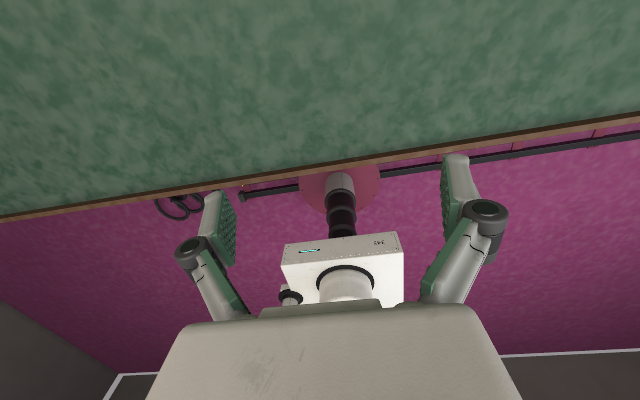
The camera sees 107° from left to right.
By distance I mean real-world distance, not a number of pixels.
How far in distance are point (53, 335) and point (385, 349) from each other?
4.883 meters

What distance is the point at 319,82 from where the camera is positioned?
636mm

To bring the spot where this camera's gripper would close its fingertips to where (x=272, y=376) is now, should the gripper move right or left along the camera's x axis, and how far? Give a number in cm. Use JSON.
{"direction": "left", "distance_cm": 1.7}

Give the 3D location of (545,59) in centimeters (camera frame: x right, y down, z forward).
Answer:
(56.0, -34.9, 59.1)

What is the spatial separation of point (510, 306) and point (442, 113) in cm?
273.2

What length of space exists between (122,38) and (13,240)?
2801 mm

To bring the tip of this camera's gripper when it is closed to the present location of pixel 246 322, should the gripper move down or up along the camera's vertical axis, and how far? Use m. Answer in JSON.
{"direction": "down", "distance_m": 0.040}

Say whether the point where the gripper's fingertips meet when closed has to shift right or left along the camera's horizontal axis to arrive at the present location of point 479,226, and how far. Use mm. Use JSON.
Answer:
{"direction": "right", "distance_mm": 56}

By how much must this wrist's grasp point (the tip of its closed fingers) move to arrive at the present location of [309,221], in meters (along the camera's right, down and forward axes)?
(-0.090, 0.178, 1.724)

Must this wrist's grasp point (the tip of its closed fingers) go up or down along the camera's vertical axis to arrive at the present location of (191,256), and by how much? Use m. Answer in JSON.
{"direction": "down", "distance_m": 0.033}

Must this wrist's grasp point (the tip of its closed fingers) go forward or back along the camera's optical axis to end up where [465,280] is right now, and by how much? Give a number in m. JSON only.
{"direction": "back", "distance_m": 0.077}

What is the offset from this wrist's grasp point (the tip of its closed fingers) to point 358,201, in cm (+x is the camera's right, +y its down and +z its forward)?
(22.7, 1.7, 128.6)

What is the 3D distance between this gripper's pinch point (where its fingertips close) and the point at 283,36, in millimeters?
584

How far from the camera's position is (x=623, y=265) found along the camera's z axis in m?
2.049

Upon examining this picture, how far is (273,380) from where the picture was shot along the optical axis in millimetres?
50

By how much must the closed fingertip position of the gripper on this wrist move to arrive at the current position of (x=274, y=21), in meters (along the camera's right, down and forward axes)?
(-0.115, -0.416, 0.407)

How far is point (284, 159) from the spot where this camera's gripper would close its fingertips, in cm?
63.2

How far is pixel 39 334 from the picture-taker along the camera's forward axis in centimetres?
293.4

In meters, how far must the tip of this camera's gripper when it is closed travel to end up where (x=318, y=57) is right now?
0.569

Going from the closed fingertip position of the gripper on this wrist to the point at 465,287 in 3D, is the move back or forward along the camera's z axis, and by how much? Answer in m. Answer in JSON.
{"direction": "back", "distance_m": 0.078}
